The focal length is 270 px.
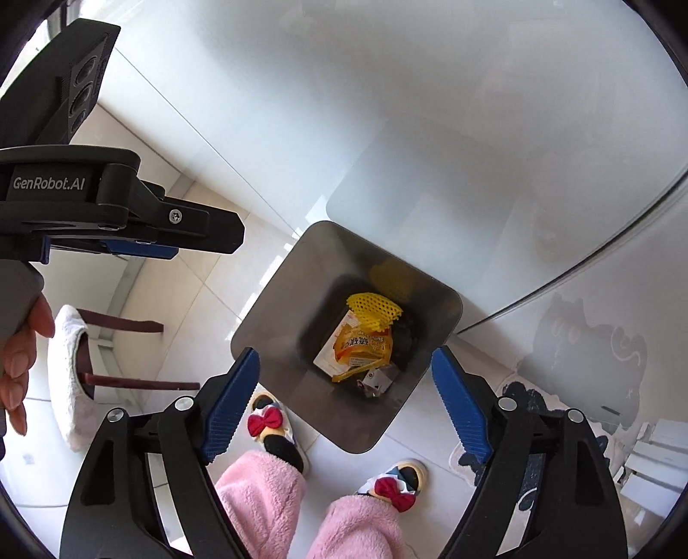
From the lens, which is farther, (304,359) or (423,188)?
(304,359)

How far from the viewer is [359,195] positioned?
0.19 meters

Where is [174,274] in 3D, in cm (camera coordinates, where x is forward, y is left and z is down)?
(85.8, 64.1, -3.1)

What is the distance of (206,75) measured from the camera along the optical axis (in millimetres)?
123

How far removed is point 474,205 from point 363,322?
30.2cm

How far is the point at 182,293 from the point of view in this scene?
2.688 ft

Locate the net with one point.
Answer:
(374, 312)

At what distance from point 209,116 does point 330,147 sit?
153mm

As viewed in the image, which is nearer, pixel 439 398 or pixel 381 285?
pixel 381 285

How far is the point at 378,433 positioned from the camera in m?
0.23

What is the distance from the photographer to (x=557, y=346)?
0.19 meters

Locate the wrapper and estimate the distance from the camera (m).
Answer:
(366, 344), 0.378 m

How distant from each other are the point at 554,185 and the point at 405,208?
0.351ft

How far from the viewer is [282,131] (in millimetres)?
160

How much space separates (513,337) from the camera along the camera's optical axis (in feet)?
0.85

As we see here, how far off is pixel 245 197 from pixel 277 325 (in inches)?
13.10

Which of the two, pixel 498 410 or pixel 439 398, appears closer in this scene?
pixel 498 410

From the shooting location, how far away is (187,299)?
0.81 m

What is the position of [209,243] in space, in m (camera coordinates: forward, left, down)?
(0.098, 0.055, -0.016)
